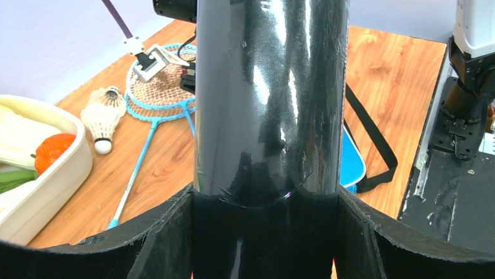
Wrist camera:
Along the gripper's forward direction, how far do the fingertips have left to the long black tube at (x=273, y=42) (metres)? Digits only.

0.007

